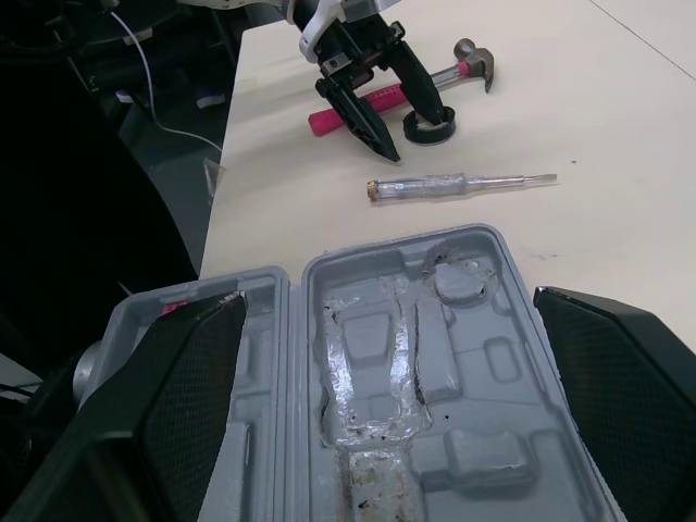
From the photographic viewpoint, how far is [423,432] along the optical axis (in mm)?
194

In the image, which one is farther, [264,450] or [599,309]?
[264,450]

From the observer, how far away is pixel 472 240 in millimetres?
252

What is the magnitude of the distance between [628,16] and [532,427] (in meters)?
0.443

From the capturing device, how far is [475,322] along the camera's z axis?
223mm

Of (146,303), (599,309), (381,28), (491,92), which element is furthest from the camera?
(491,92)

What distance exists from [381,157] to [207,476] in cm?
30.5

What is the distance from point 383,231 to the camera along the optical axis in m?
0.293

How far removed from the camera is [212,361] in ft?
0.259

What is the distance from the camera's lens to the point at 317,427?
0.204 m

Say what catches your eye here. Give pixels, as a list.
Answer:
- pink-handled hammer (435,76)

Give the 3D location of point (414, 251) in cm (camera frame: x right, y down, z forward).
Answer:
(4.0, -0.7, 25.6)

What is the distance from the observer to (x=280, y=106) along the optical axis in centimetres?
44.6

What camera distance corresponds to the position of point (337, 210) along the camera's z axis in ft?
1.042

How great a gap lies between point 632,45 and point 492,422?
386mm

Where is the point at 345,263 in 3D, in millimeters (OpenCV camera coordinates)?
(-1, 0, 262)

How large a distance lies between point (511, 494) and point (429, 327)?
3.30 inches

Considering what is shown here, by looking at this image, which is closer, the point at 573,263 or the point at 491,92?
the point at 573,263
